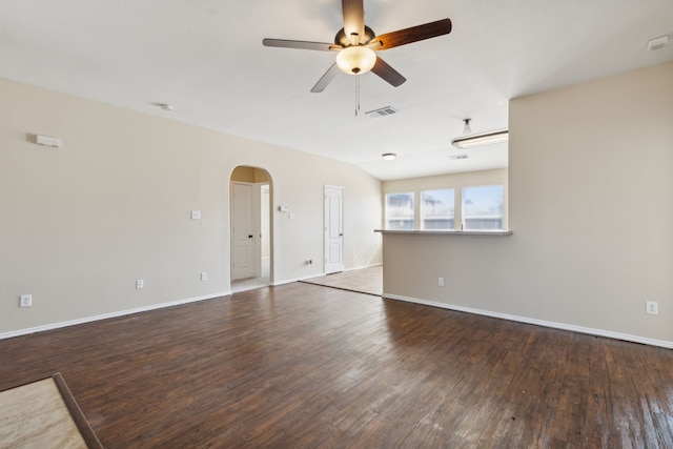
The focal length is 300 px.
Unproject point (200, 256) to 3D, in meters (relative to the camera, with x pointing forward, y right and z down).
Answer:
(4.91, -2.21, 0.51)

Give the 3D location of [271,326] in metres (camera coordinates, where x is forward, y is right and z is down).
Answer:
(3.64, -0.78, 1.23)

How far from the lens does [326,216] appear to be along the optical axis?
7215mm

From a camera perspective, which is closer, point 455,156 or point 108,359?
point 108,359

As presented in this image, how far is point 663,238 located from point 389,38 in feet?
11.0

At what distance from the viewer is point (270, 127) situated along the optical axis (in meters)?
4.94

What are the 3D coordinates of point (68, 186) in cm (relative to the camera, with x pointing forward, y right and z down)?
(370, -328, -46)

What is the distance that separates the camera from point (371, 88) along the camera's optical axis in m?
3.54

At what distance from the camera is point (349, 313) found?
13.5ft

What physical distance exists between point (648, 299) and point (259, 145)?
5.83m

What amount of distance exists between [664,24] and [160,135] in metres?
5.62

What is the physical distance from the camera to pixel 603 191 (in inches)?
129

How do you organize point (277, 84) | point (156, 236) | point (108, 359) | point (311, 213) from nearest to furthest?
1. point (108, 359)
2. point (277, 84)
3. point (156, 236)
4. point (311, 213)

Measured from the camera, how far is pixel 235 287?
5.88m

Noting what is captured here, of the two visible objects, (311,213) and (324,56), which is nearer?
(324,56)

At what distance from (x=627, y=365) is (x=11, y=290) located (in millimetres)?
6165

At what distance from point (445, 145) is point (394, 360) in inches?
190

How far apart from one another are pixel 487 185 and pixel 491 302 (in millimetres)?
4672

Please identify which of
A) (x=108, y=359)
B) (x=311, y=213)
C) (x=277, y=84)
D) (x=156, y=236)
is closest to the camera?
(x=108, y=359)

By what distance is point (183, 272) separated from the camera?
4711mm

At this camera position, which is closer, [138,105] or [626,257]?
[626,257]

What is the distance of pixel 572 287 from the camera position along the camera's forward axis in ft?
11.3

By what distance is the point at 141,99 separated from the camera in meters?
3.80
